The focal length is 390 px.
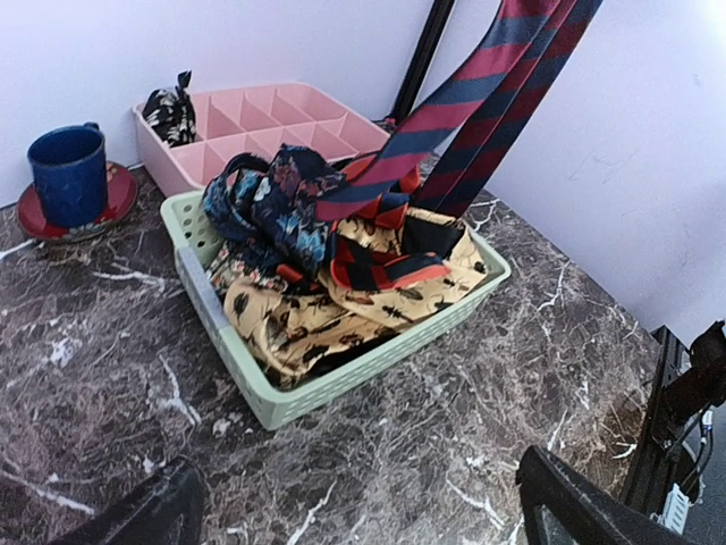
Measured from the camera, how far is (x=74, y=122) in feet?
1.24

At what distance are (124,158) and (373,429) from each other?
0.48m

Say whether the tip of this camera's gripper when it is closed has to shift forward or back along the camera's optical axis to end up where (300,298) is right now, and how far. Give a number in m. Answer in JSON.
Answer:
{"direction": "forward", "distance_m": 0.195}

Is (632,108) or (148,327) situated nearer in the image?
(148,327)

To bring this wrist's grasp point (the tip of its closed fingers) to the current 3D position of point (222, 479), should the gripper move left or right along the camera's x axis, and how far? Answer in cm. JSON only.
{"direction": "left", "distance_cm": 9.8}

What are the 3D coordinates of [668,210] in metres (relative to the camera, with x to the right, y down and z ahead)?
(0.551, -0.110, 0.518)

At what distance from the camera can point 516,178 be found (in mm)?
720

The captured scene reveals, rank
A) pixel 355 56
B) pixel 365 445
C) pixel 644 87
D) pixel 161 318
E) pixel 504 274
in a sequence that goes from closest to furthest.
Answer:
pixel 365 445 → pixel 161 318 → pixel 504 274 → pixel 644 87 → pixel 355 56

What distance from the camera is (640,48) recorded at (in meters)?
0.45

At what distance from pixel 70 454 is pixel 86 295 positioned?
0.513 ft

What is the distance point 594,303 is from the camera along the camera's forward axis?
0.55 m

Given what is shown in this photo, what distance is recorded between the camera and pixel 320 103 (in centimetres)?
59.2

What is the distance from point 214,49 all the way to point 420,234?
0.41m

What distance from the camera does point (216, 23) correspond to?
429 mm

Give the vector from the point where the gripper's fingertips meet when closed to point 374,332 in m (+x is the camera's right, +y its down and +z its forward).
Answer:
(0.014, -0.010, 0.198)

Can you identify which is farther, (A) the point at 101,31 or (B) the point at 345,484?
(A) the point at 101,31

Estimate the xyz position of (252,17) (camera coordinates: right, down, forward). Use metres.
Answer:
(-0.143, -0.364, 0.459)

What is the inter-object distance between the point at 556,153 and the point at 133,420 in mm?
757

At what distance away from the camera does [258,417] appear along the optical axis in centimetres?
28.6

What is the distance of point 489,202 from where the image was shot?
0.66 metres

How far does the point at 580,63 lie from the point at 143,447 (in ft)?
2.67

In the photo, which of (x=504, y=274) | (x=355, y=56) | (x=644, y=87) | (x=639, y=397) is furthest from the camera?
(x=355, y=56)

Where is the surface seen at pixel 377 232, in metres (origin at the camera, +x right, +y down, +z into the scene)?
(0.019, -0.033, 0.308)

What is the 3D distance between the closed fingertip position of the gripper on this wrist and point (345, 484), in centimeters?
21.1

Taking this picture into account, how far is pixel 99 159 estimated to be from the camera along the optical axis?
331mm

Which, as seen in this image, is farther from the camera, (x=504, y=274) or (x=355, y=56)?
(x=355, y=56)

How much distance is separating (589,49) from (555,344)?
514 millimetres
